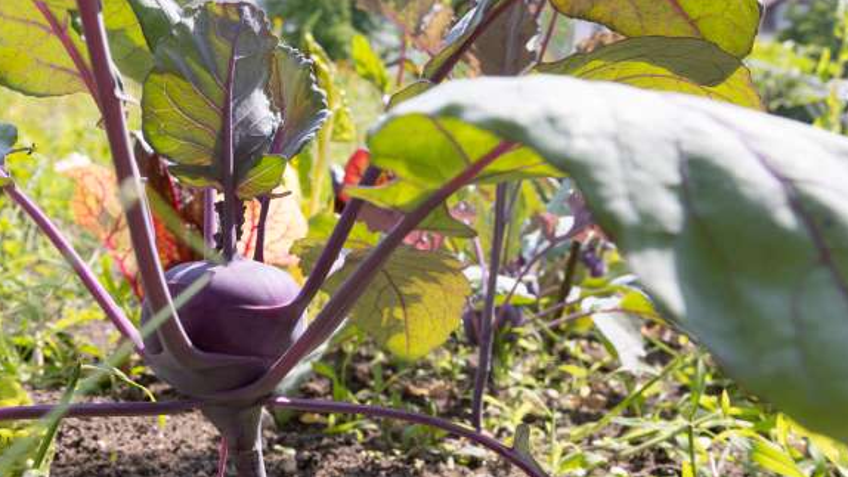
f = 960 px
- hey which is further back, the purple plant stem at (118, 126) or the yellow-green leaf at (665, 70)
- The yellow-green leaf
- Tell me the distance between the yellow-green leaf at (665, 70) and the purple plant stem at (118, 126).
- 163 mm
